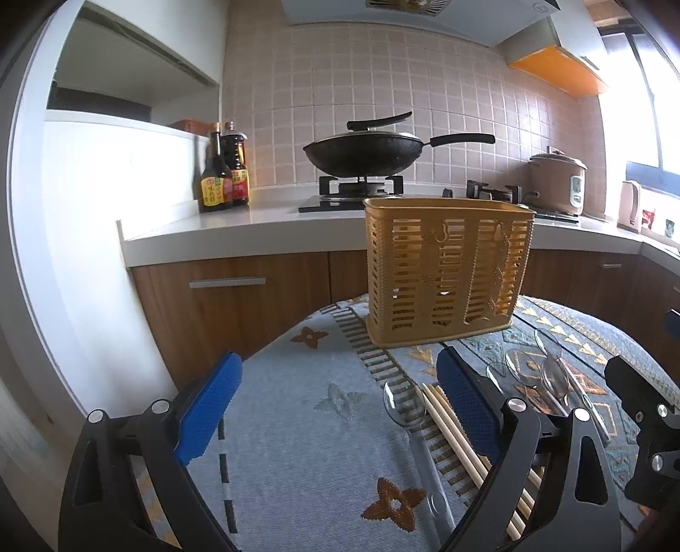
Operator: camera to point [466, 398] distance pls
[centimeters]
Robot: ~8.1 centimeters
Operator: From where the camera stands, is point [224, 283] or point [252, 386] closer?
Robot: point [252, 386]
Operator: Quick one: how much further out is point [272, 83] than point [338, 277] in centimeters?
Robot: ~32.2 centimeters
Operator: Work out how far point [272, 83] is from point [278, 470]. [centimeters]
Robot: ~108.6 centimeters
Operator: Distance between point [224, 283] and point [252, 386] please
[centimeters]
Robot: ~24.0 centimeters
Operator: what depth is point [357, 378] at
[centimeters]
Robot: ~23.4 centimeters
